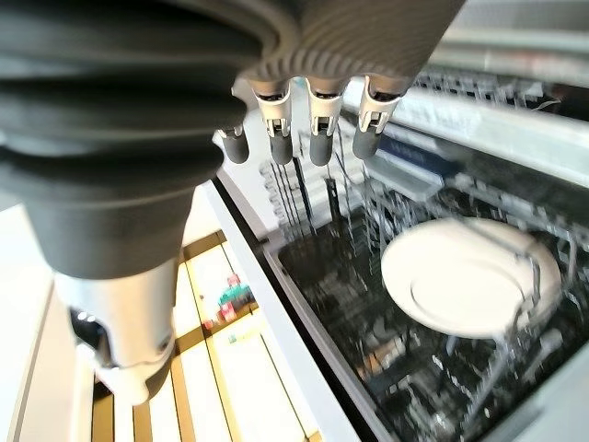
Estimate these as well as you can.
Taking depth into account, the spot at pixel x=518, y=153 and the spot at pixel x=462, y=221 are 7.0 centimeters apart.
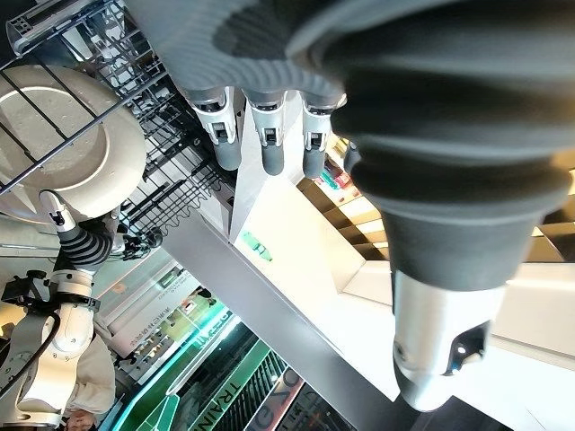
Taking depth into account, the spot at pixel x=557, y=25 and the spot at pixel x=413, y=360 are 10.1 centimeters apart.
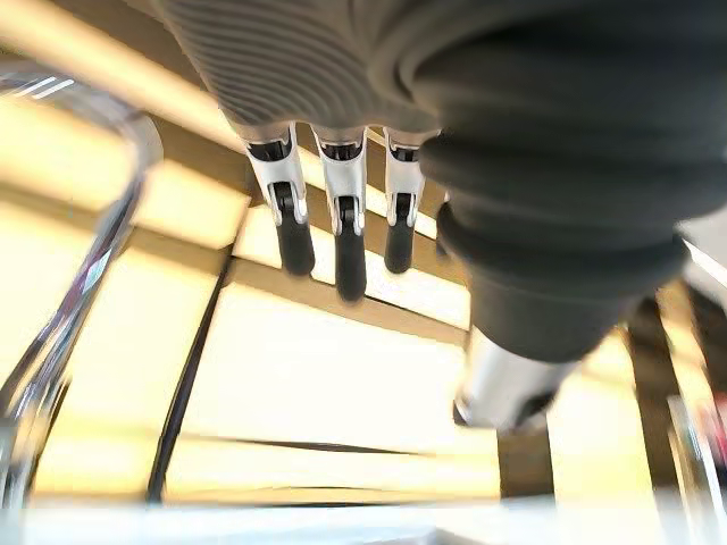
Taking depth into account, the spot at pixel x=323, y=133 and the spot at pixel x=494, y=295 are 7.6 centimeters apart.
